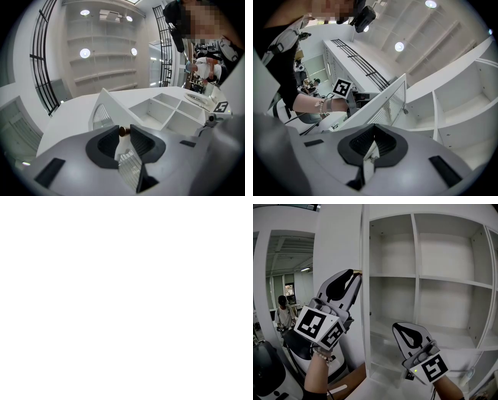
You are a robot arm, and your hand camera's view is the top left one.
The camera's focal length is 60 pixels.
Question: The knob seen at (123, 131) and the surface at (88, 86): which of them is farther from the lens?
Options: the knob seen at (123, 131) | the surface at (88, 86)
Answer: the surface at (88, 86)

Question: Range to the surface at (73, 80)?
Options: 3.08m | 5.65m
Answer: 3.08m

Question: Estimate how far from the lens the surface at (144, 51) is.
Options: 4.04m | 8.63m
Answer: 4.04m

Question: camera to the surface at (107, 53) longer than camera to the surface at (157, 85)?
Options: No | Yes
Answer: No

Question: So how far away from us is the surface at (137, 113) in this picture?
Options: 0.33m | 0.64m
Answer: 0.64m

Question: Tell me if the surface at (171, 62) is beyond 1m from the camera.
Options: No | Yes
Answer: Yes

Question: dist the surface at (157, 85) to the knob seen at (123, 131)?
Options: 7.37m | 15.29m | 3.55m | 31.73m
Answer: 7.37m

